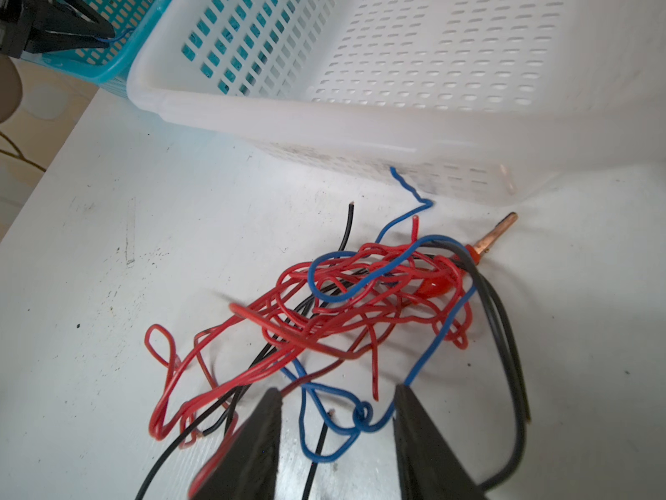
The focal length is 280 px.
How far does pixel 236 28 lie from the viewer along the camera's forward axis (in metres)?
0.21

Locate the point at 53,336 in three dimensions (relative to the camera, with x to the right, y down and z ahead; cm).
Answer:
(-29.6, 8.5, 30.2)

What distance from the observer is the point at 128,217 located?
31.9 centimetres

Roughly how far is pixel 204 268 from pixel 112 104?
15.59 inches

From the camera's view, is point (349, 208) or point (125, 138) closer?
point (349, 208)

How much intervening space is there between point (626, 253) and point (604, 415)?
0.230 ft

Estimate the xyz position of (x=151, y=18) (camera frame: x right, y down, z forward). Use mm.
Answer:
(-128, -152, 195)

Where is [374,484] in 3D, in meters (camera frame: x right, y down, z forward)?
(0.021, 0.111, 0.145)

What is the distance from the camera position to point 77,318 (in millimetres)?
295

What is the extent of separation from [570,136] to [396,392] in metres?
0.08

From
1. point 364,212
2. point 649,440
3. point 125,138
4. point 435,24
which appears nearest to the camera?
point 649,440

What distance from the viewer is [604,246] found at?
13.6 centimetres

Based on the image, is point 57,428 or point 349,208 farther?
point 57,428

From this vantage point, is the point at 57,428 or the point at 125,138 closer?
the point at 57,428

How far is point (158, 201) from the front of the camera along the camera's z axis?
1.006ft

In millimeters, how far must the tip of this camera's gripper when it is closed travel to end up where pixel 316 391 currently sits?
82

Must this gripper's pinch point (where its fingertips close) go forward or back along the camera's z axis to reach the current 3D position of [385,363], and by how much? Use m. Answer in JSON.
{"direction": "forward", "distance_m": 0.065}

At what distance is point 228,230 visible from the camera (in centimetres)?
24.7

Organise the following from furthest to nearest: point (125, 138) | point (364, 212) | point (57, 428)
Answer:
1. point (125, 138)
2. point (57, 428)
3. point (364, 212)

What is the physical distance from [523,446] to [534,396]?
2.1 centimetres

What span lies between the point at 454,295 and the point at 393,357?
0.155ft

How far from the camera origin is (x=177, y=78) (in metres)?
0.18

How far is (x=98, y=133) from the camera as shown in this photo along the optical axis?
1.410 feet

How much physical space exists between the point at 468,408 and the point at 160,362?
0.23 meters

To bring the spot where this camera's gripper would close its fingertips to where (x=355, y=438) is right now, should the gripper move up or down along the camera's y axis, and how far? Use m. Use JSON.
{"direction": "down", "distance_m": 0.047}

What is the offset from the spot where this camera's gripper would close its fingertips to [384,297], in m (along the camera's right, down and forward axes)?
(0.027, -0.025, 0.053)

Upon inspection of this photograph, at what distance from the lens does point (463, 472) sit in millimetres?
64
